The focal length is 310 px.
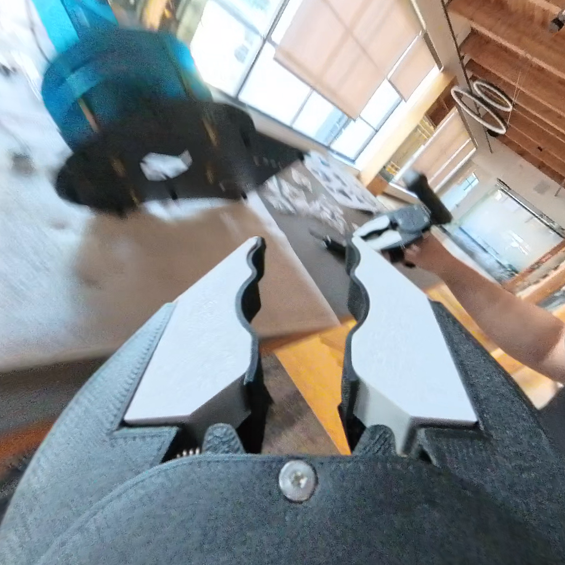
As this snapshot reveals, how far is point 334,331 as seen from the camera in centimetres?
233.2

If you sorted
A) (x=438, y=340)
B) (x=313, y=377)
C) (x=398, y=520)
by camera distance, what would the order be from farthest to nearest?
(x=313, y=377)
(x=438, y=340)
(x=398, y=520)

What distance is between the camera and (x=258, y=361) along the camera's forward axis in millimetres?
78

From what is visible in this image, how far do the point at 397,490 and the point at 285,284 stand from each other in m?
0.327

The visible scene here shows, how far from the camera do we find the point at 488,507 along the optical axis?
0.152 feet

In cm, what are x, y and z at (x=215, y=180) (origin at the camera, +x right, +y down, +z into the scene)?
(-7.1, -11.3, 33.9)

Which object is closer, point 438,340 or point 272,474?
point 272,474

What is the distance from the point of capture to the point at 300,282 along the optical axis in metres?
0.396

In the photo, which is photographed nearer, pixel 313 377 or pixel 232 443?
pixel 232 443

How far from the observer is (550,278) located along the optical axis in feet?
12.675

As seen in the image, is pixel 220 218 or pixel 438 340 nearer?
pixel 438 340

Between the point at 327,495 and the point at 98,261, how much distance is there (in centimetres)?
25.0

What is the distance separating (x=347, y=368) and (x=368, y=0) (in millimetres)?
5453

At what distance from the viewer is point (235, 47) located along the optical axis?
3.696m

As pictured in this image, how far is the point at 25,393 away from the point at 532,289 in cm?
532.6

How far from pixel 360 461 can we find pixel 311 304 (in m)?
0.323

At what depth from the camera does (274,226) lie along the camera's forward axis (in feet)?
1.539

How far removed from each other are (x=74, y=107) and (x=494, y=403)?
279 millimetres

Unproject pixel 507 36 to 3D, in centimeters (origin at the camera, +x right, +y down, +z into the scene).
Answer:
(322.6, -350.2, 392.6)

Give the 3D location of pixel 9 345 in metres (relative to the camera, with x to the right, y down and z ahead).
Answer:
(-0.144, 0.032, 0.179)

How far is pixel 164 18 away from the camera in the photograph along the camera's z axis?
2.766m

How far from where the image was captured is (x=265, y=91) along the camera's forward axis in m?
4.299

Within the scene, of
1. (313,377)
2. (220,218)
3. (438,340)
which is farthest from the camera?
(313,377)
